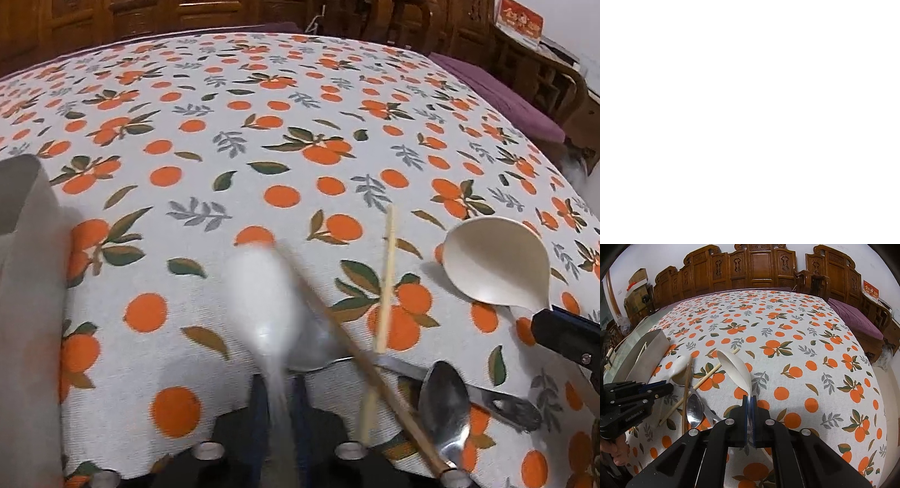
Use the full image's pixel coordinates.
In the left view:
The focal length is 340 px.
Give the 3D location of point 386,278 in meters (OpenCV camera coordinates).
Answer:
(0.045, 0.017, 0.172)

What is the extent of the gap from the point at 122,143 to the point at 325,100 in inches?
7.62

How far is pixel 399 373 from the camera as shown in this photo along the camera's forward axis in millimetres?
140

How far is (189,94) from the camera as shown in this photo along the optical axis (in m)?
0.30

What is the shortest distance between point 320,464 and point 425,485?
2.8 centimetres

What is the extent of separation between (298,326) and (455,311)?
0.09 m

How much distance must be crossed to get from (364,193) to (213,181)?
9.7 centimetres

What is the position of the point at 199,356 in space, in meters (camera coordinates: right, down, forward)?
(-0.042, 0.047, 0.132)

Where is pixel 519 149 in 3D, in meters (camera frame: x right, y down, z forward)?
(0.272, -0.129, 0.350)

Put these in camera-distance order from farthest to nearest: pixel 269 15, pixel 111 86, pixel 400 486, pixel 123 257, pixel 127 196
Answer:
pixel 269 15 > pixel 111 86 > pixel 127 196 > pixel 123 257 > pixel 400 486

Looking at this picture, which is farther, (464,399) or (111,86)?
(111,86)

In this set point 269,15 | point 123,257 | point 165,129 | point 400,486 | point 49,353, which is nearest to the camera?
point 400,486

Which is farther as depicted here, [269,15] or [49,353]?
[269,15]

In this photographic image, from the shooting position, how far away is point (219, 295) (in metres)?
0.15

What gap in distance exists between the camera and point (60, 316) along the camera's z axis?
0.423ft

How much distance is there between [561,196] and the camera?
29.8cm

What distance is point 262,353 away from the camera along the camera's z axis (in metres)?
0.14

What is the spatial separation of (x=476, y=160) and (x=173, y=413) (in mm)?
320

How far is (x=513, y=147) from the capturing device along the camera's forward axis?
1.143 ft

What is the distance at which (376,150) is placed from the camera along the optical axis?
26.4cm

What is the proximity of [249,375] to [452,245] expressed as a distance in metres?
0.11

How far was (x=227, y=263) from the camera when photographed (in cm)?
16.7

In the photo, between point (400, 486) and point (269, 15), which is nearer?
point (400, 486)
